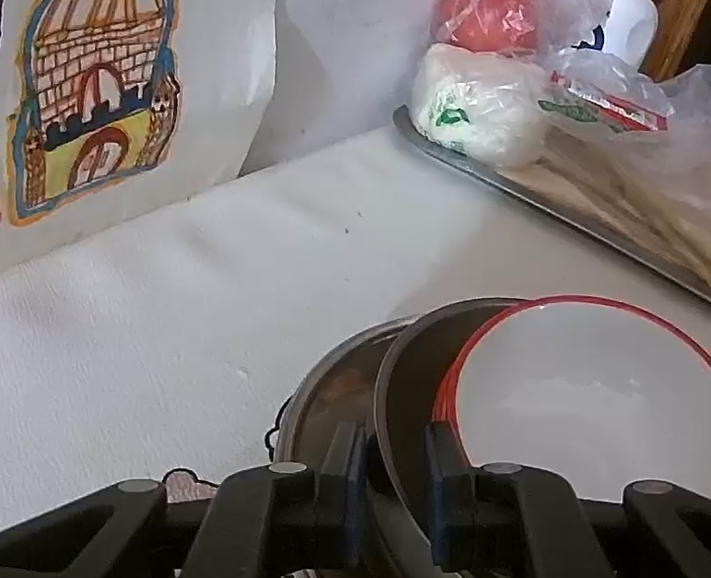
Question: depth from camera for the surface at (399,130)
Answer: 42.9 centimetres, roughly.

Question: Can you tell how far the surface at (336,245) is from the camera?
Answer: Approximately 33.2 centimetres.

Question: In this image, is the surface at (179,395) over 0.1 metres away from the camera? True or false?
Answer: true

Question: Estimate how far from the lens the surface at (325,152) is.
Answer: The surface at (325,152) sits about 40.0 centimetres away.

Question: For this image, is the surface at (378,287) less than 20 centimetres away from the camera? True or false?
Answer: false

